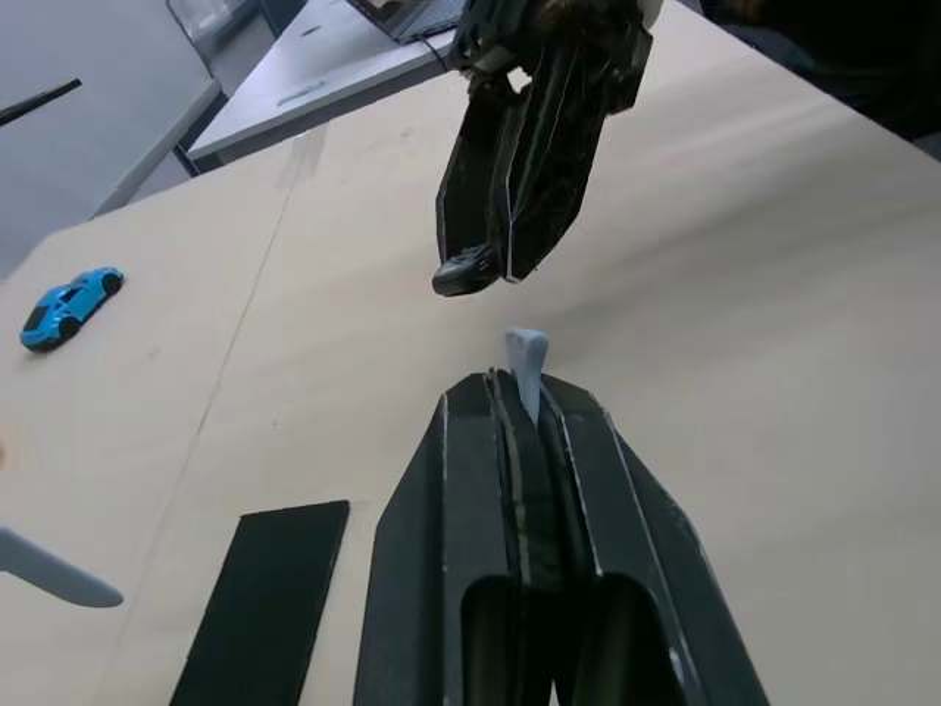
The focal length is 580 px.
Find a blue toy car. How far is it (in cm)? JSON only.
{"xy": [63, 309], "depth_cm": 48.4}
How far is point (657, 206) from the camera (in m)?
0.313
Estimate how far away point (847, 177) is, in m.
0.277
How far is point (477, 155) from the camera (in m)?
0.222
